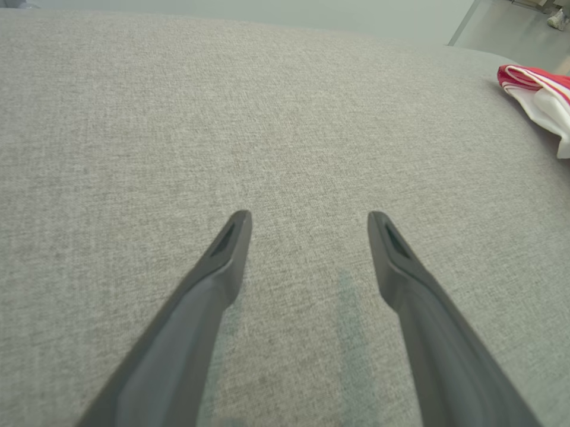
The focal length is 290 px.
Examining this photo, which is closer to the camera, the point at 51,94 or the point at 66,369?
the point at 66,369

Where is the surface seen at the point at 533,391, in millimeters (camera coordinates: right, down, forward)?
(111, 81, 121)

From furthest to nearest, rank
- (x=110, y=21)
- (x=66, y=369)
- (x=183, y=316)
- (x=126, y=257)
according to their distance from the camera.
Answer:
1. (x=110, y=21)
2. (x=126, y=257)
3. (x=66, y=369)
4. (x=183, y=316)

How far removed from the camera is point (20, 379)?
0.086m

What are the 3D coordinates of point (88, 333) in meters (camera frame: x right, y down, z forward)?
(-0.063, 0.039, 0.095)

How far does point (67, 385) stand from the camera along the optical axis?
0.288 feet

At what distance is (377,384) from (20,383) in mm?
115

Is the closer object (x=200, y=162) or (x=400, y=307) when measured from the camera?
(x=400, y=307)

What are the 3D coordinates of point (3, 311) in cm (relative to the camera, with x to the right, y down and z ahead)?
(-9.0, 3.2, 9.3)

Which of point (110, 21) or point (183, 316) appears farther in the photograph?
point (110, 21)

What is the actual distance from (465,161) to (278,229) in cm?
14.7

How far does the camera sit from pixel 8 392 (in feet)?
0.273

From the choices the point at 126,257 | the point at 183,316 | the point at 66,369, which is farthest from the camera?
the point at 126,257

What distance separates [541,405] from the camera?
0.389ft

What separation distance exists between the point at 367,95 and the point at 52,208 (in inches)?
7.89

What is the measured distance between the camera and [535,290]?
5.76 inches

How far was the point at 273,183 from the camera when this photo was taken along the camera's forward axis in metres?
0.142

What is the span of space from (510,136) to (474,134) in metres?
0.047

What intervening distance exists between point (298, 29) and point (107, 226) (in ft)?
0.858

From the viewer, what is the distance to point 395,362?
11.2cm

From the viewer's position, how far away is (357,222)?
14.1 centimetres

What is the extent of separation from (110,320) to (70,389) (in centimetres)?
2.1

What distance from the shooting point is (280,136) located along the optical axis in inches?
6.38
